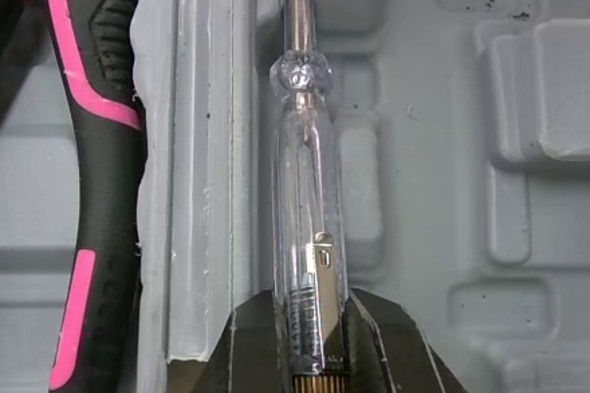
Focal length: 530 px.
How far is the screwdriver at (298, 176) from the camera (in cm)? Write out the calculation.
True span ≈ 1.3 cm
Endpoints: (274, 177), (340, 176)
Apparent span = √((340 − 274)² + (177 − 176)²) = 66 px
Distance = focal length × true span ÷ apparent span = 530 × 1.3 ÷ 66 = 10.4 cm
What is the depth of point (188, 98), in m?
0.105
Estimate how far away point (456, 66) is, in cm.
11.4
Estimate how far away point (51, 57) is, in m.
0.118
